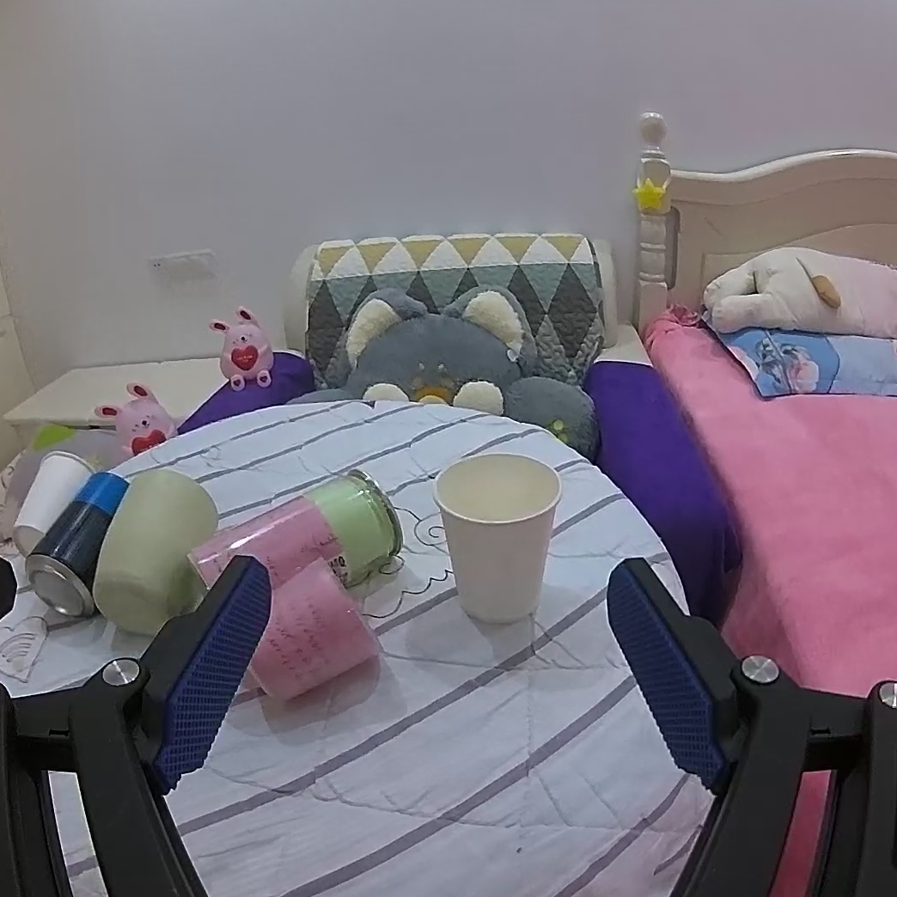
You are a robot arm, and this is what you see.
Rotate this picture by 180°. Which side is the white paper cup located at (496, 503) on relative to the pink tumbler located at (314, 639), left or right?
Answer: left
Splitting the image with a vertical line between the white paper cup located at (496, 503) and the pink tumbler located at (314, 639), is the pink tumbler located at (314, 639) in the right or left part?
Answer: left
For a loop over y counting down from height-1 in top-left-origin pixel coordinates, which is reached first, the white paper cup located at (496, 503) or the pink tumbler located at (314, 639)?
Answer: the pink tumbler
